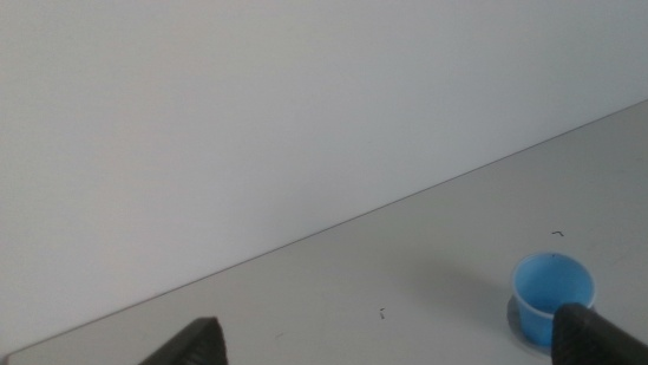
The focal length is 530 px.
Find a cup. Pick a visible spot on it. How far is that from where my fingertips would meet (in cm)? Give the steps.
Where the fingertips would meet: at (395, 352), depth ≈ 11.9 cm
Cup: at (551, 281), depth ≈ 53.4 cm
Forward = object depth − fingertip depth = 53.4 − 11.9 = 41.5 cm
Right of the fingertips ≈ 17.0 cm
Down from the fingertips ≈ 3.8 cm
Straight-line distance = √(forward² + right² + down²) = √(41.5² + 17.0² + 3.8²) = 45.0 cm
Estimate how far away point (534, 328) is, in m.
0.52
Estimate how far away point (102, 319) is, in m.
0.62
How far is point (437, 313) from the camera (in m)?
0.58
